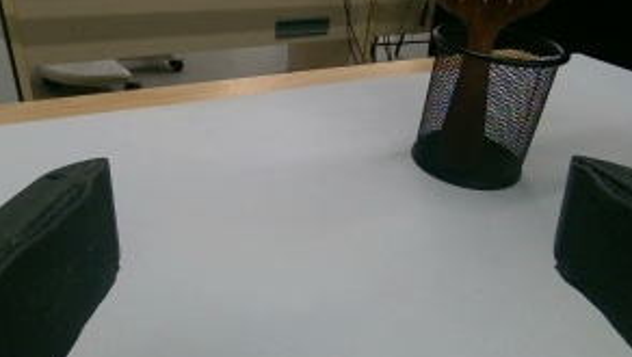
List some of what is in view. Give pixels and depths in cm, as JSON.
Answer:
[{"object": "handle", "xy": [470, 83], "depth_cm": 31.1}, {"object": "cup", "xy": [488, 120], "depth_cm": 32.0}]

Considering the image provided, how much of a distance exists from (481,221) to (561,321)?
0.264 ft

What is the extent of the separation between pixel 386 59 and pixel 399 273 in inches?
66.46

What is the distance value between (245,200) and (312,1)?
1413 millimetres

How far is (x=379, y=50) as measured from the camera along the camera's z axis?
1810 mm

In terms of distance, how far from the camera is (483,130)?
1.067 feet

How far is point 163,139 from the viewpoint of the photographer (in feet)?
1.19

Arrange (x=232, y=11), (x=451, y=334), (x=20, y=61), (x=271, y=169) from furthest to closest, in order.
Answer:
(x=232, y=11), (x=20, y=61), (x=271, y=169), (x=451, y=334)

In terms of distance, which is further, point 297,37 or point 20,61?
point 297,37

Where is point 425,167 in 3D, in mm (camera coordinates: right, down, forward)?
(82, -9, 361)

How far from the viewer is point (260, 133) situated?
15.31 inches

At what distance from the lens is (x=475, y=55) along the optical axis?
29.9cm

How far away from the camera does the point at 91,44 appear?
130.8 cm

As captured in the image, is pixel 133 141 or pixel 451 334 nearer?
pixel 451 334

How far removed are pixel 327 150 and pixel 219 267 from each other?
154 mm

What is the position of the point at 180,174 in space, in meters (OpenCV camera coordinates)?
(-0.095, -0.003, 0.324)

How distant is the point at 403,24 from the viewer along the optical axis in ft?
5.86

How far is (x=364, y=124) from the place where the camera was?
1.391 ft
